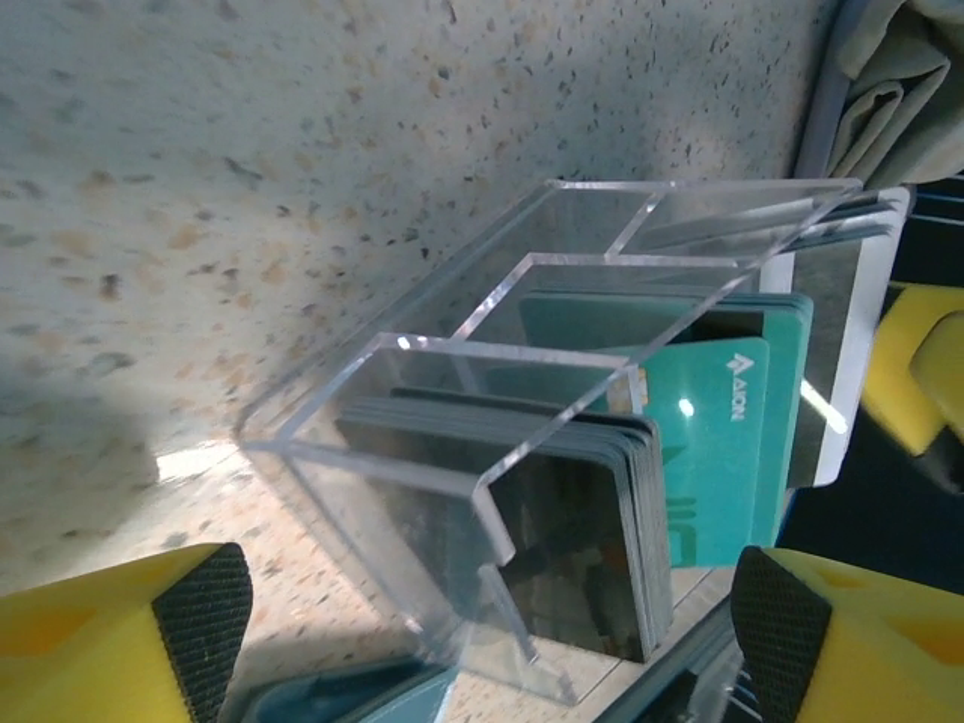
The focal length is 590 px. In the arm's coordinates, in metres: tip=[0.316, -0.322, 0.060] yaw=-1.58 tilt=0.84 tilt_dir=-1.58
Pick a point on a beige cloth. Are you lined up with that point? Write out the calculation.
Beige cloth: pixel (901, 124)
Going straight down, the gripper lands at: (479, 569)
Gap right in the picture ≈ 0.247 m
Gap up in the picture ≈ 0.051 m
Picture right, in the arm's axes = (cos(yaw), sin(yaw)) = (cos(-1.58), sin(-1.58)) = (-0.009, -1.000)
Picture up, in the arm's axes = (-sin(yaw), cos(yaw)) = (1.000, -0.009)
Move = gap right · picture right + gap up · picture up = 0.247 · (-0.009, -1.000) + 0.051 · (1.000, -0.009) = (0.049, -0.247) m
New position = tip + move = (0.316, -0.322) + (0.049, -0.247) = (0.365, -0.569) m
Length of the move = √(0.049² + (-0.247)²) = 0.252 m
Lined up (within 0.02 m)? 0.252 ≥ 0.02, so no
